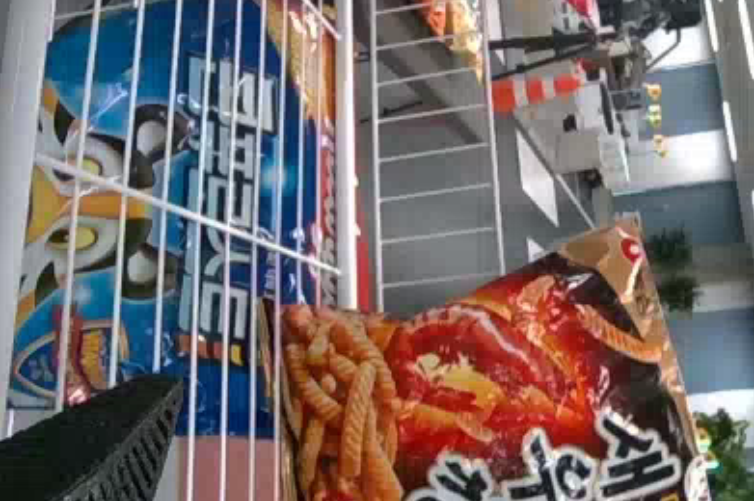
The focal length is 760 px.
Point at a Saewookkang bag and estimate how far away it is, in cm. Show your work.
Pixel: (490, 436)
Opposite edges: (298, 478), (680, 383)
Apparent span = sqrt((680 - 298)^2 + (478 - 383)^2) = 394 px
Real span ≈ 19.2 cm
Depth = focal length * real span / apparent span = 760 * 19.2 / 394 = 37.0 cm
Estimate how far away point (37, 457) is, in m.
0.11
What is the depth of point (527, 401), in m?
0.36
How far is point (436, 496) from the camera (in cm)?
34.8
